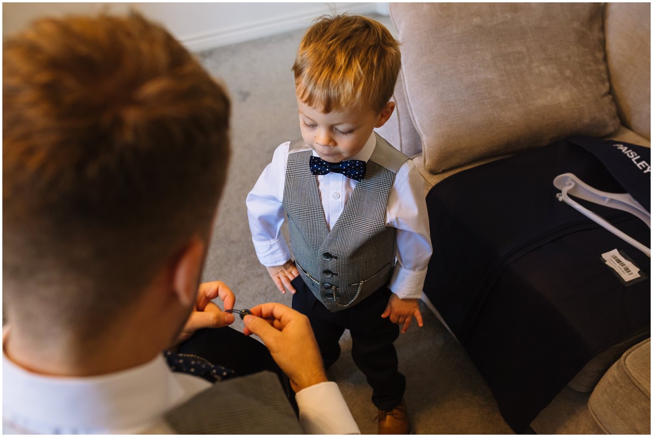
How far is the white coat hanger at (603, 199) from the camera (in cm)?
134.8
